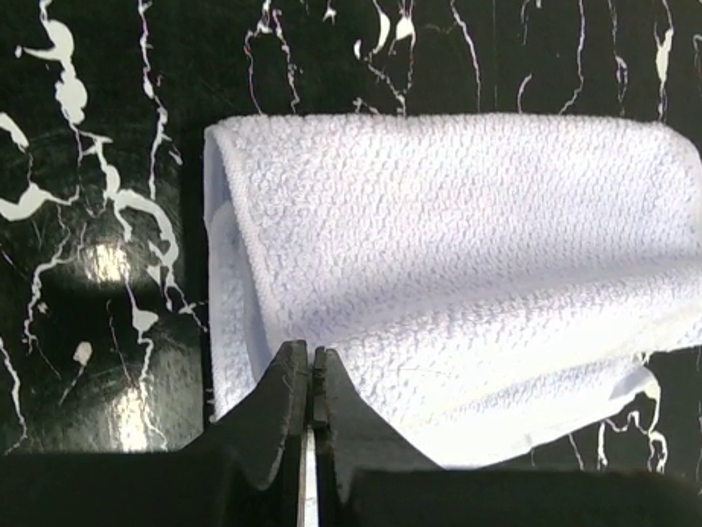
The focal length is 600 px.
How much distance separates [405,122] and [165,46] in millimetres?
85

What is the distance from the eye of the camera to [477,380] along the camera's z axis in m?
0.19

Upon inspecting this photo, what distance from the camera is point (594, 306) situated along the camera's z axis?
0.22 meters

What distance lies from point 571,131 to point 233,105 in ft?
0.47

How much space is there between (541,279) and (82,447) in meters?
0.17

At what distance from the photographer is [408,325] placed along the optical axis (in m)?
0.18

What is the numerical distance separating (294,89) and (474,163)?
0.236 ft

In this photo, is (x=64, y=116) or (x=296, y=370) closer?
(x=296, y=370)

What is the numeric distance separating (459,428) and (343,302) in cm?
9.3

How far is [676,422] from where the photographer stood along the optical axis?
37.0 centimetres

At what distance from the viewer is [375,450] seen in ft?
0.27

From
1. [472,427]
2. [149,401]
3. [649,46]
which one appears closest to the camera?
[149,401]

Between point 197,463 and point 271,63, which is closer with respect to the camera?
point 197,463

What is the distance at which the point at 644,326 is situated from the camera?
24.4 cm

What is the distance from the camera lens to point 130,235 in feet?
0.60

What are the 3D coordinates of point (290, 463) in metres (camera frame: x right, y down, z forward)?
(-0.008, 0.027, 0.079)

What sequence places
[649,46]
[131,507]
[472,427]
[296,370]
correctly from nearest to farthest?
[131,507], [296,370], [472,427], [649,46]

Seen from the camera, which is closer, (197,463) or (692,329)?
(197,463)

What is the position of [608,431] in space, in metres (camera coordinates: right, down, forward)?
(0.143, 0.094, 0.332)

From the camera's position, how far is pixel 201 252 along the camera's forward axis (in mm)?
197

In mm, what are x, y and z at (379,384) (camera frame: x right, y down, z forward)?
(8, 36, 174)

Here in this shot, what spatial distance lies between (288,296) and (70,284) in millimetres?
66

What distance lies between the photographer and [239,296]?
19.2 cm
